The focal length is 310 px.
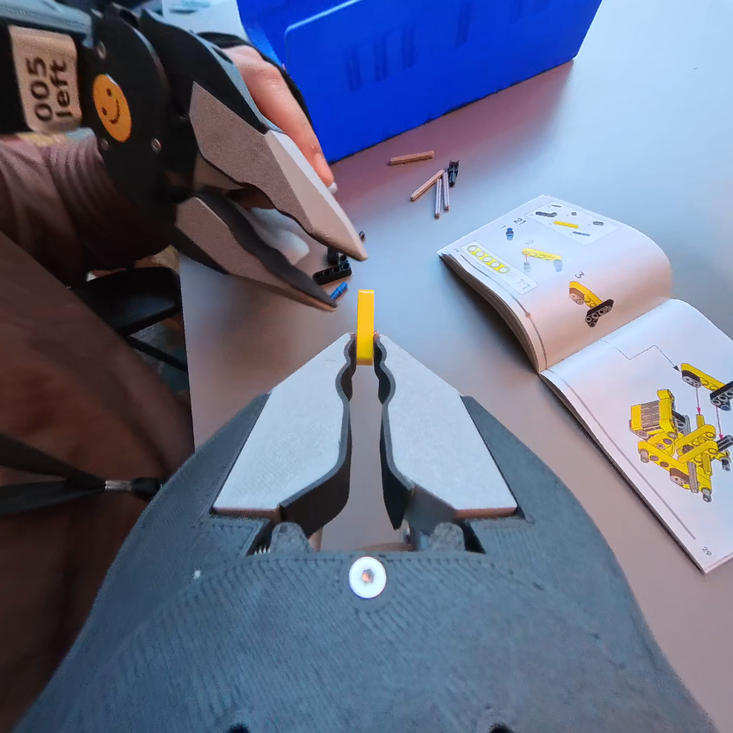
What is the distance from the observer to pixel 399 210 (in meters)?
0.27

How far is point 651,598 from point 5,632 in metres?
0.32

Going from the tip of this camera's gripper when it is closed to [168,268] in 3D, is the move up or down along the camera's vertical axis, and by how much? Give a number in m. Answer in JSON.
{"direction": "up", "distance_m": 0.103}

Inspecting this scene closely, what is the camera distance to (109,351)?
0.27 metres

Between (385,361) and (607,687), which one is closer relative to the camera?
(607,687)

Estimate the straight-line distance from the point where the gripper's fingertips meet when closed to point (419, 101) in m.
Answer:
0.26

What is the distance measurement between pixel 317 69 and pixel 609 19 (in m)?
0.33

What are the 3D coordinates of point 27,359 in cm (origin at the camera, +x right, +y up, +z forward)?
(-22.7, 0.4, 20.6)

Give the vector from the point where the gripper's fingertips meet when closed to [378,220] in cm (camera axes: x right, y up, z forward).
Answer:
(1.1, 11.1, 11.2)

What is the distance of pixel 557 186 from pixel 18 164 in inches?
18.03

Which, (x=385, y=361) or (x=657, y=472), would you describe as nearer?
(x=385, y=361)

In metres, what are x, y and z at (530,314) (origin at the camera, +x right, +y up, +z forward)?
(0.099, 0.032, 0.186)

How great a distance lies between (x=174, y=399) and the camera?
31.2cm

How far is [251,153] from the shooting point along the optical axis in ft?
0.44

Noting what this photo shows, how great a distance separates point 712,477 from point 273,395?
226 mm

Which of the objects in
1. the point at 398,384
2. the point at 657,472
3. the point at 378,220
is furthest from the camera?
the point at 378,220

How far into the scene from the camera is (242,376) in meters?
0.23

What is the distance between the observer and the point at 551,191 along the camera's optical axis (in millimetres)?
247

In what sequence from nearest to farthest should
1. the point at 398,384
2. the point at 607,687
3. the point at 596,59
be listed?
the point at 607,687, the point at 398,384, the point at 596,59

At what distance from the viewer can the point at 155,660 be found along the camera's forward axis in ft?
0.14

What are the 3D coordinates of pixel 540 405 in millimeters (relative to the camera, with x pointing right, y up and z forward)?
(108, -24, 190)

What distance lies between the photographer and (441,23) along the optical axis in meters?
0.23

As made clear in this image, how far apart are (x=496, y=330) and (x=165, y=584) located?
0.695 ft

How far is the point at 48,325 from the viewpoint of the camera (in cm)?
23.0

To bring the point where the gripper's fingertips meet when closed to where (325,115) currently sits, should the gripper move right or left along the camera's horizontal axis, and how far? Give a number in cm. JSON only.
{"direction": "left", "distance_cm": 3.4}

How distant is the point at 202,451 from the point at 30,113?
0.18 metres

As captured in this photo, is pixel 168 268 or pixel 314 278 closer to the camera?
pixel 314 278
